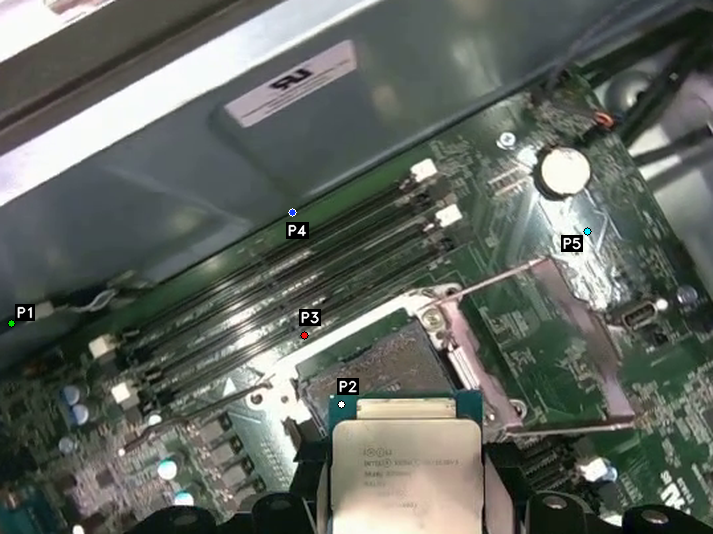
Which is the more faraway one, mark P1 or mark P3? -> mark P3
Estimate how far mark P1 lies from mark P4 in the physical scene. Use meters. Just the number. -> 0.111
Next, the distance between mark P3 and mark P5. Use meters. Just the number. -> 0.130
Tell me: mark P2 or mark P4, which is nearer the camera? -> mark P2
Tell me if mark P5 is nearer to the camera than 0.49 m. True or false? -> True
